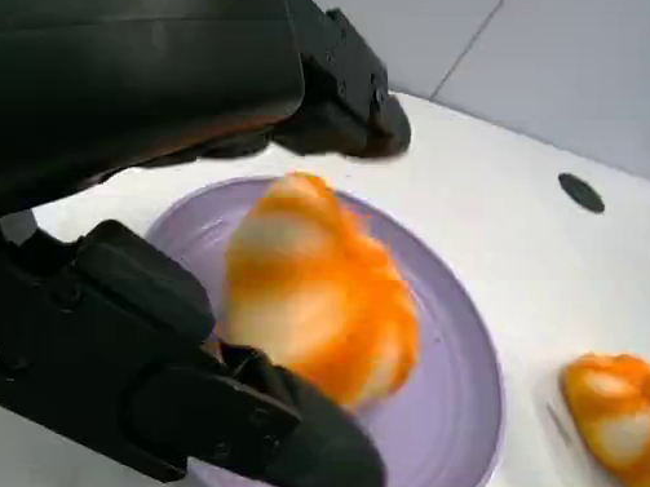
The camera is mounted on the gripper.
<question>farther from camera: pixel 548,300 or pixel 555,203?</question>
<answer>pixel 555,203</answer>
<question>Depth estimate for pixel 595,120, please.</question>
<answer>503 mm</answer>
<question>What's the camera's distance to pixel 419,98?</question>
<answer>489 mm</answer>
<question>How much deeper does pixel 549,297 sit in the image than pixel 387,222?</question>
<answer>68 mm</answer>
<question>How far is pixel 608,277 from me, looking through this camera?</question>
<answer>410 mm</answer>
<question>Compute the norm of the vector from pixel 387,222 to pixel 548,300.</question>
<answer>148 mm</answer>
